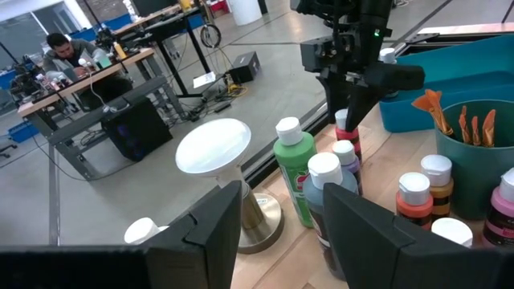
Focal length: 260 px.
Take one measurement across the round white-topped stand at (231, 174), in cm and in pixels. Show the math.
True span ≈ 18.9 cm
Endpoints: (198, 127), (277, 238)
Span in pixels = √((277 - 198)² + (238 - 127)²) = 136 px
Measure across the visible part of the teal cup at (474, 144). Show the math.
True span ≈ 13.4 cm
Endpoints: (474, 100), (474, 219)
Span in pixels = 219 - 100 = 119 px
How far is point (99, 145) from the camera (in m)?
3.197
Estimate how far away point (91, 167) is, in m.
2.784
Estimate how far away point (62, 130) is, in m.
2.292
